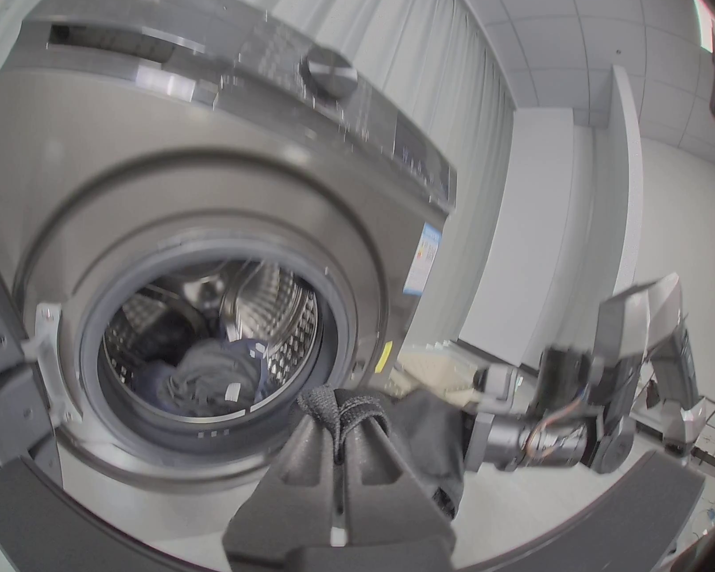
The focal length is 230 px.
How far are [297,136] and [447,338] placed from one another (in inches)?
94.29

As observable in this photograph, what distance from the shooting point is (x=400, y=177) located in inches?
10.70

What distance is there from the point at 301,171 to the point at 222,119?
3.26 inches

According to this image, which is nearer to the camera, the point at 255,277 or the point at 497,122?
the point at 255,277

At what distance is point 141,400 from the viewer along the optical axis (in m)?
0.216

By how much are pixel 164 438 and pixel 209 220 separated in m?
0.291

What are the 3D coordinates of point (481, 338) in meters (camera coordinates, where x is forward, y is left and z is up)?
(2.290, -1.316, -0.558)

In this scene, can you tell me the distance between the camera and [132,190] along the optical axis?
11.3 centimetres

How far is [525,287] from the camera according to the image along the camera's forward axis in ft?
6.780

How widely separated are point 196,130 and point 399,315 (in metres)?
0.357

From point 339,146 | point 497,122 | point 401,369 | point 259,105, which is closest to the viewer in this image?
point 259,105

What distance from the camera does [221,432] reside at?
0.281 metres

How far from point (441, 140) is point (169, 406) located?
1.644 metres

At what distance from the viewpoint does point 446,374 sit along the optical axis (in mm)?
951

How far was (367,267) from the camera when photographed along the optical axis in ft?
0.985

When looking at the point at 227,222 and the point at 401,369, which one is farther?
the point at 401,369

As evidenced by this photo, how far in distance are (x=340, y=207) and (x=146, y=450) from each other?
0.373m

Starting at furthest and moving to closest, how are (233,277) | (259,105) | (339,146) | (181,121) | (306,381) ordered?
1. (233,277)
2. (306,381)
3. (339,146)
4. (259,105)
5. (181,121)

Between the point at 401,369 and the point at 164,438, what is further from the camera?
the point at 401,369

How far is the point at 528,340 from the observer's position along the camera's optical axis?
2007 millimetres

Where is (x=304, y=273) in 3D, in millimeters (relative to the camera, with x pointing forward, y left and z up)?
(235, 55, 13)

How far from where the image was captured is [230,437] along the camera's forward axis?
280 millimetres

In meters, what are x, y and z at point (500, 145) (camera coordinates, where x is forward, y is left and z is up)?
(1.887, -1.462, 1.370)
